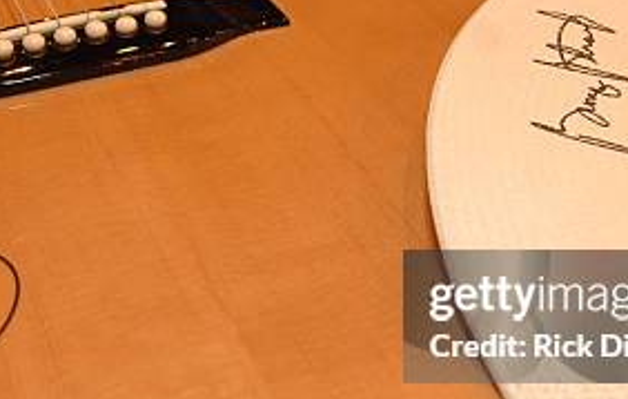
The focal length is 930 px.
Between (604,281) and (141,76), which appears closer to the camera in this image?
(604,281)

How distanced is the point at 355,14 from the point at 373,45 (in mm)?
33

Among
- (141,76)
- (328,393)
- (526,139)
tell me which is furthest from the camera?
(141,76)

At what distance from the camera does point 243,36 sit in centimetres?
50

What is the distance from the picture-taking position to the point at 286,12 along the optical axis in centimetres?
51

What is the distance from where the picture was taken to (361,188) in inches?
15.6

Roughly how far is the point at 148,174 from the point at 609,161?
0.19 meters

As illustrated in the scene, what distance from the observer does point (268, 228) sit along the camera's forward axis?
38 cm

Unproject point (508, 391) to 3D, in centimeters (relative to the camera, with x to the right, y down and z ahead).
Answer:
(6, 6, 31)

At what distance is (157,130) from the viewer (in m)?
0.43

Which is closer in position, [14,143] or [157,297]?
[157,297]

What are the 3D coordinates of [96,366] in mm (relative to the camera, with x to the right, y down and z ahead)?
(-76, 58, 323)

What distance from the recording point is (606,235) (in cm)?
34

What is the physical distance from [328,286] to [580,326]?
0.30 feet

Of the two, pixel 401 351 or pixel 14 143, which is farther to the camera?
pixel 14 143

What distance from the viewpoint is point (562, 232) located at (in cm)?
34

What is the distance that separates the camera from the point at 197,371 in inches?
12.7

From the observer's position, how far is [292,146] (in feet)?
1.38

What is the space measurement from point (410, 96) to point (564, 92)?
0.08m

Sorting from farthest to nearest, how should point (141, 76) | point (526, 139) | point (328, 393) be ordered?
point (141, 76) → point (526, 139) → point (328, 393)

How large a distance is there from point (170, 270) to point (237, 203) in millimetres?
46

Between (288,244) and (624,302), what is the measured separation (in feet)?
0.42

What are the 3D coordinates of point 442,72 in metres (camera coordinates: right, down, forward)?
(0.06, -0.06, 0.42)
